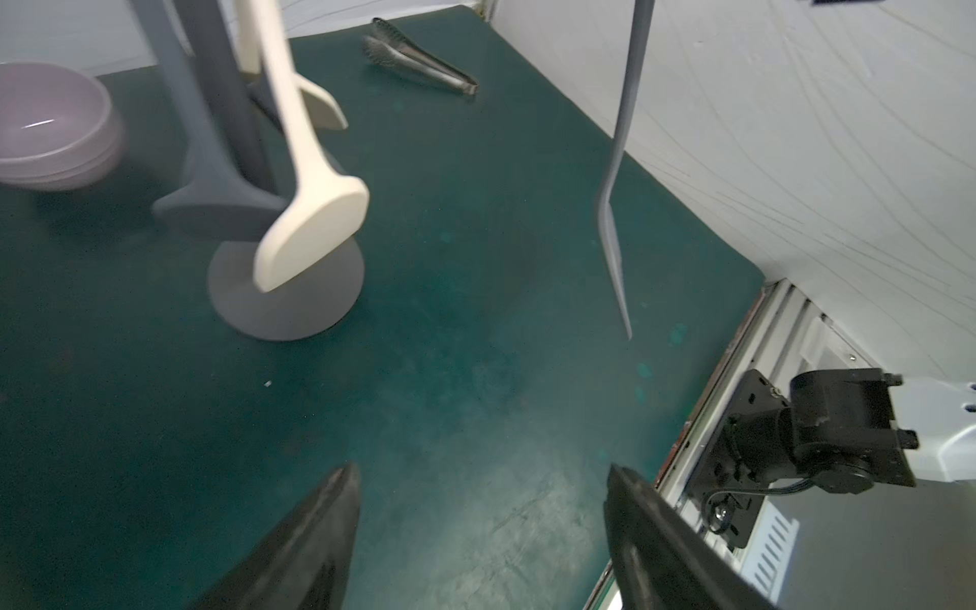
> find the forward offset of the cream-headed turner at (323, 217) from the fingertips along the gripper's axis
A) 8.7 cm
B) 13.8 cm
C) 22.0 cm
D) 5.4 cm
B
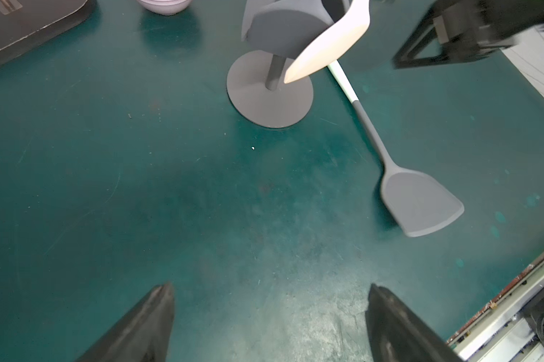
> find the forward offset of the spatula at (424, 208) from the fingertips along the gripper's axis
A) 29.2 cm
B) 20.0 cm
B
